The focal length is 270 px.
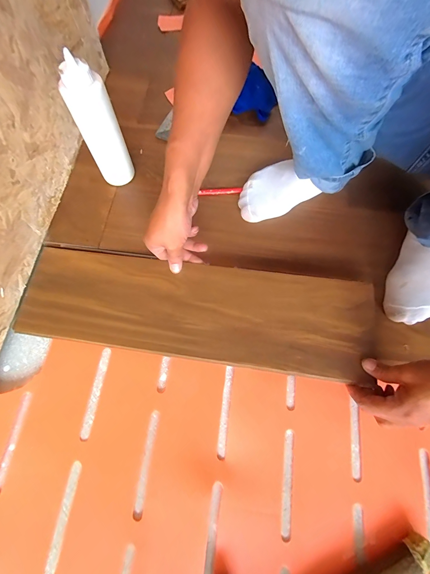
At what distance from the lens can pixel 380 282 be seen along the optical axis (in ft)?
1.530

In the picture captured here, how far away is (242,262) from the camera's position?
0.494 meters

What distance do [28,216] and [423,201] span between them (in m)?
0.659

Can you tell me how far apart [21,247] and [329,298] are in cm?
50.5

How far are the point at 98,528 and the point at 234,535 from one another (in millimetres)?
184

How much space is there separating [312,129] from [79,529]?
60.3 cm

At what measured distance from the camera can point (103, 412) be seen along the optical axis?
418 millimetres

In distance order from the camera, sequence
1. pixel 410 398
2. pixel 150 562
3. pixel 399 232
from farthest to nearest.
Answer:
pixel 399 232, pixel 150 562, pixel 410 398

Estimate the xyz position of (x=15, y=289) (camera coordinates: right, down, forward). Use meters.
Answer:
(-0.326, 0.003, 0.438)

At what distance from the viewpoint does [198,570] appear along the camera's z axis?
34.2cm

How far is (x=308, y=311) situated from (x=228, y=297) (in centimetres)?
12.6

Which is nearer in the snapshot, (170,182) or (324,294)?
(170,182)

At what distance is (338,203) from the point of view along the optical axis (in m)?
0.532

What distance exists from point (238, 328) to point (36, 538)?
0.390 m

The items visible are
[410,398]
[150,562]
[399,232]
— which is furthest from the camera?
[399,232]

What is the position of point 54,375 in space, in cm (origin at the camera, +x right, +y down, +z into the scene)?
(-25.3, 14.0, 42.3)

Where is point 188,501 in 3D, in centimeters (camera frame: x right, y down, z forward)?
(-3.7, 29.6, 37.1)

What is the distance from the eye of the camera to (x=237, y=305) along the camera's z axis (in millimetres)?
430

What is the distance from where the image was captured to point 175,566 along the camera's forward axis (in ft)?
1.124

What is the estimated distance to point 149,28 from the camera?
694mm

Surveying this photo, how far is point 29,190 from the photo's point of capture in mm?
443

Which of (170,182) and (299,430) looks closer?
(170,182)
